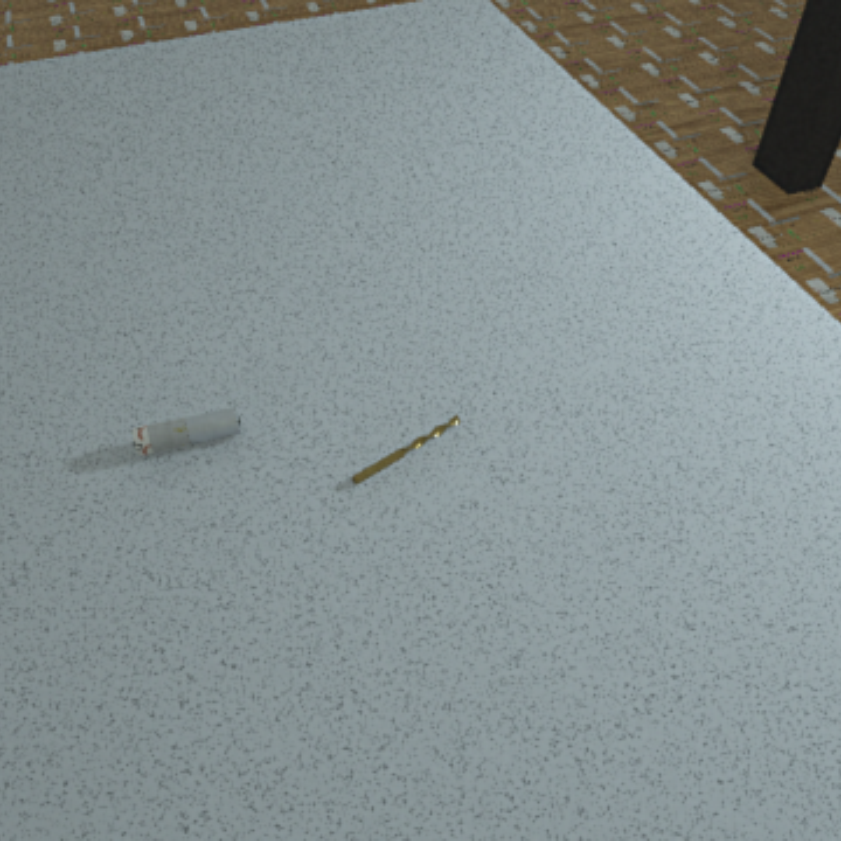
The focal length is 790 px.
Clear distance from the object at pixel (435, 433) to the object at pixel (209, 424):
0.08 m
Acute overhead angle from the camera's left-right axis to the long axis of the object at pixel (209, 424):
16 degrees
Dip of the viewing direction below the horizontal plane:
49 degrees
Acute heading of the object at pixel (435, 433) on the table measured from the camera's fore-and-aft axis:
54 degrees
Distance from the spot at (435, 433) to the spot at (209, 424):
0.15 m
